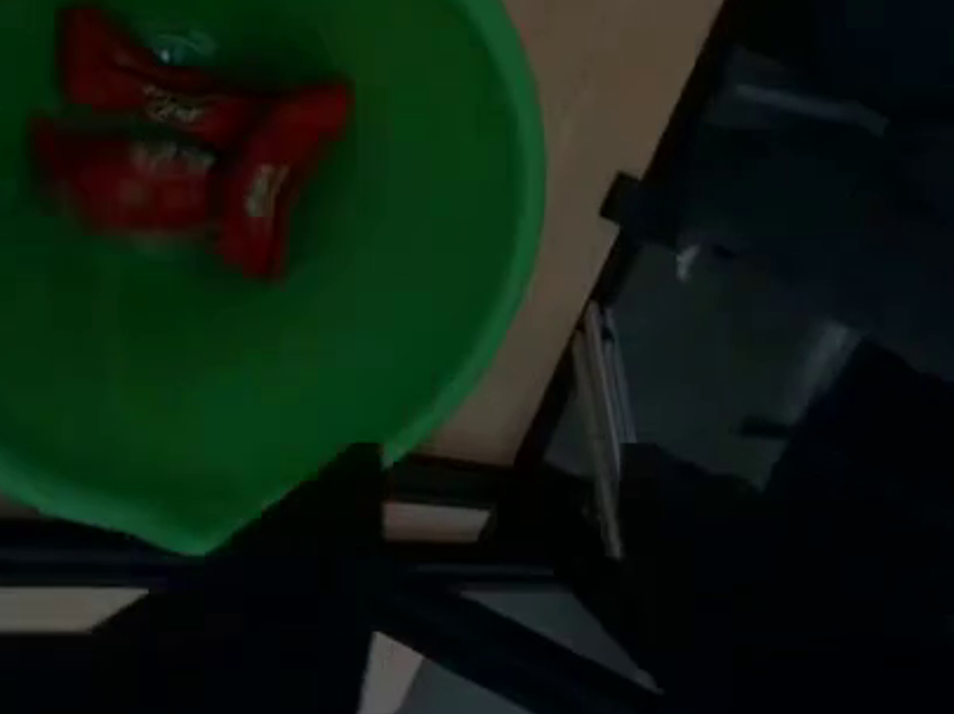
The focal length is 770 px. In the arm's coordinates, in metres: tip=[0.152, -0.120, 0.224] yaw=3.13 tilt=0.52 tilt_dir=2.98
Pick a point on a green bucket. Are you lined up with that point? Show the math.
Green bucket: at (140, 385)
Spot straight below the gripper: (185, 200)
Gap right in the image ≈ -0.030 m
Gap up in the image ≈ -0.044 m
Image right, in the arm's axes = (cos(yaw), sin(yaw)) = (cos(3.13), sin(3.13)) = (-1.000, 0.012)
Image up, in the arm's axes = (-sin(yaw), cos(yaw)) = (-0.012, -1.000)
Move = gap right × image right + gap up × image up = -0.030 × (-1.000, 0.012) + (-0.044) × (-0.012, -1.000) = (0.031, 0.044) m
Goal = tip + move = (0.152, -0.120) + (0.031, 0.044) = (0.183, -0.076) m
Length of the move = √(0.031² + 0.044²) = 0.054 m
Lined up (within 0.02 m)? 0.054 ≥ 0.02, so no
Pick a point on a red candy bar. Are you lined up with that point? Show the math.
Red candy bar: at (118, 81)
Spot straight below the gripper: (185, 200)
Gap right in the image ≈ -0.014 m
Gap up in the image ≈ 0.041 m
Image right, in the arm's axes = (cos(yaw), sin(yaw)) = (cos(3.13), sin(3.13)) = (-1.000, 0.012)
Image up, in the arm's axes = (-sin(yaw), cos(yaw)) = (-0.012, -1.000)
Move = gap right × image right + gap up × image up = -0.014 × (-1.000, 0.012) + 0.041 × (-0.012, -1.000) = (0.014, -0.041) m
Goal = tip + move = (0.152, -0.120) + (0.014, -0.041) = (0.166, -0.161) m
Length of the move = √(0.014² + (-0.041)²) = 0.043 m
Lined up (within 0.02 m)? 0.043 ≥ 0.02, so no
